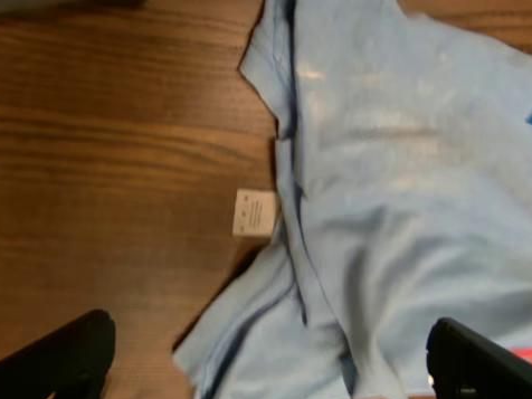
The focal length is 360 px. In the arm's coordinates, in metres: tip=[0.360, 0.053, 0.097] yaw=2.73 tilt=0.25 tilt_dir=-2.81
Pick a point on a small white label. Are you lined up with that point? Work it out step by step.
Small white label: at (253, 212)
Where the gripper would land: (235, 208)
Offset right in the image ≈ 0.009 m
Offset up in the image ≈ -0.003 m
Image right, in the arm's axes = (cos(yaw), sin(yaw)) = (cos(2.73), sin(2.73)) = (-0.916, 0.400)
Image up, in the arm's axes = (-sin(yaw), cos(yaw)) = (-0.400, -0.916)
Move = offset right × image right + offset up × image up = 0.009 × (-0.916, 0.400) + (-0.003) × (-0.400, -0.916) = (-0.007, 0.006) m
Goal = tip + move = (0.360, 0.053) + (-0.007, 0.006) = (0.353, 0.059) m
Distance to move = √((-0.007)² + 0.006²) = 0.009 m
Lined up (within 0.02 m)? 0.009 < 0.02, so yes
